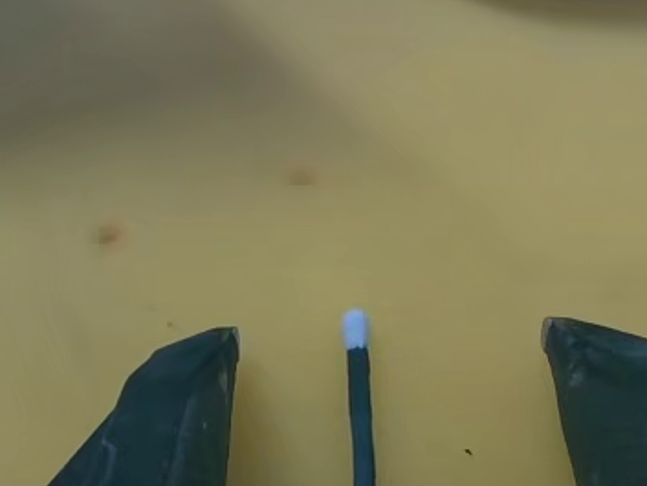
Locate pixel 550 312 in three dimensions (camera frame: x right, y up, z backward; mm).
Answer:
(37, -11, -116)

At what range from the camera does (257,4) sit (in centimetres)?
17.8

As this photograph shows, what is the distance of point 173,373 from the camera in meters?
0.080

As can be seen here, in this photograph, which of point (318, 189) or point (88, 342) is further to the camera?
point (318, 189)

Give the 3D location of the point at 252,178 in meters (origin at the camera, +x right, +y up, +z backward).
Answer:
(-0.014, 0.012, -0.136)

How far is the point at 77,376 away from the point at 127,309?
0.046 ft

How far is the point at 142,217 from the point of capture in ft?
0.425

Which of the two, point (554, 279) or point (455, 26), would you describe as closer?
point (554, 279)

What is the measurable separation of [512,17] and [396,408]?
114mm

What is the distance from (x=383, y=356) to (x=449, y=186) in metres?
0.041

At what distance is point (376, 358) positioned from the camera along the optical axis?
110 millimetres

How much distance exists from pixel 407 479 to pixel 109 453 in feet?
0.148

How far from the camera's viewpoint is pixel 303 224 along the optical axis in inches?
5.06

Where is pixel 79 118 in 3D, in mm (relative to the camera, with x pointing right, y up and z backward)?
(-50, 26, -148)

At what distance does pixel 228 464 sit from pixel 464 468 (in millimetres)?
33

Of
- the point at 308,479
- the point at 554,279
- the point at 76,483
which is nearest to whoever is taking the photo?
the point at 76,483

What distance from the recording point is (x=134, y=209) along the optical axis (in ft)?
0.429

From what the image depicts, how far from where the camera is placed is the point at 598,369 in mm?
82

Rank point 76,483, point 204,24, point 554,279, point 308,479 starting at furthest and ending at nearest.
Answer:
point 204,24
point 554,279
point 308,479
point 76,483

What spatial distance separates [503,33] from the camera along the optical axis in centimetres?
17.3

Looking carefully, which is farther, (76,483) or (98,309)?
(98,309)

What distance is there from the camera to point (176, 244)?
0.411 feet

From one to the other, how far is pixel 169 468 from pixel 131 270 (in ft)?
0.199
